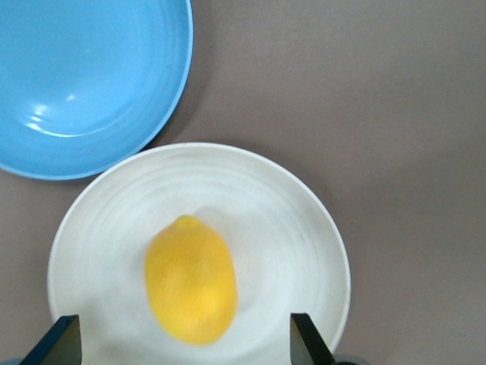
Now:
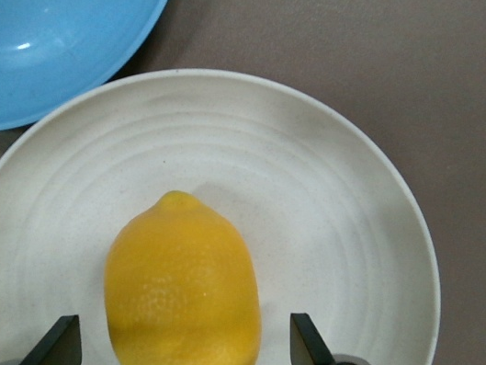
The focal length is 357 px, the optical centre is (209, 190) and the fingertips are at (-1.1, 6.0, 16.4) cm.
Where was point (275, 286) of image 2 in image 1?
[250, 270]
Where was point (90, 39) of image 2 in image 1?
[129, 115]
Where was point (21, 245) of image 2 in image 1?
[87, 246]
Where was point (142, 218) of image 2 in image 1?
[165, 232]
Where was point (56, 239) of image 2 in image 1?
[108, 242]
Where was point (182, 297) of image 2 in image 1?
[189, 280]
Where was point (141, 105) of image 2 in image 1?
[163, 159]
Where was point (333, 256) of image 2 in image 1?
[288, 252]
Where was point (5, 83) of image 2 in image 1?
[76, 143]
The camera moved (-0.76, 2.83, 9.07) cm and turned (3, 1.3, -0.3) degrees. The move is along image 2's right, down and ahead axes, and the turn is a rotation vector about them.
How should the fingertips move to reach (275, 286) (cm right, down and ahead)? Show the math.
Same point in image 1: (250, 270)
Lens distortion: small
Corrected for the turn = (250, 270) rotated by (-3, -1.3, 0.3) degrees = (242, 290)
Shift in x = 242 - 275 = -33 px
Pixels from centre = 242 - 209 = 33 px
Depth = (focal length * move right - pixels from centre * move ahead) / shift = (357 * (-0.76) - 33 * 9.07) / (-33) = (-271.32 - 299.31) / (-33) = -570.63 / (-33) = 17.3 cm
Right of the camera = (x - centre x) * depth / focal length = (275 - 209) * 17.3 / 357 = 3.2 cm
Down from the camera = (y - centre y) * depth / focal length = (286 - 190) * 17.3 / 357 = 4.7 cm
From the fingertips = (right, down, depth) - fingertips = (3.2, 4.7, 17.3) - (-1.1, 6.0, 16.4) = (4.3, -1.3, 0.9) cm
If I closed now, would that point be between the fingertips? maybe
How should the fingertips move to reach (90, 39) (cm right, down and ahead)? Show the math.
Same point in image 1: (129, 115)
Lens distortion: small
Corrected for the turn = (129, 115) rotated by (-3, -1.3, 0.3) degrees = (122, 134)
Shift in y = 134 - 39 = 95 px
Pixels from centre = 134 - 190 = -56 px
Depth = (focal length * move down - pixels from centre * move ahead) / shift = (357 * 2.83 - (-56) * 9.07) / 95 = (1010.31 - (-507.92)) / 95 = 1518.23 / 95 = 16.0 cm
Right of the camera = (x - centre x) * depth / focal length = (90 - 209) * 16.0 / 357 = -5.3 cm
Down from the camera = (y - centre y) * depth / focal length = (39 - 190) * 16.0 / 357 = -6.8 cm
From the fingertips = (right, down, depth) - fingertips = (-5.3, -6.8, 16.0) - (-1.1, 6.0, 16.4) = (-4.2, -12.8, -0.4) cm
If I closed now, would that point be between the fingertips? no
